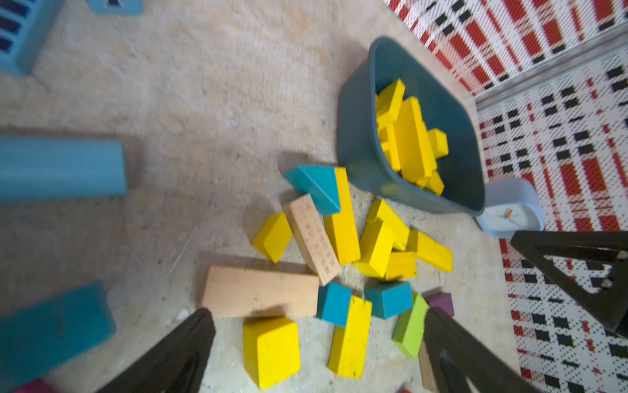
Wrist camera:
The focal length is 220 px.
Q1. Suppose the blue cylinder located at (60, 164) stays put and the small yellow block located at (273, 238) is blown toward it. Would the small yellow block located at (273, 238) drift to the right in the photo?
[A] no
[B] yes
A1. A

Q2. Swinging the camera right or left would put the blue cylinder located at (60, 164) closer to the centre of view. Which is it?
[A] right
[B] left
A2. B

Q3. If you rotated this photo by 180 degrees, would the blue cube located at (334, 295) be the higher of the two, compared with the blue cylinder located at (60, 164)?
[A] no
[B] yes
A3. B

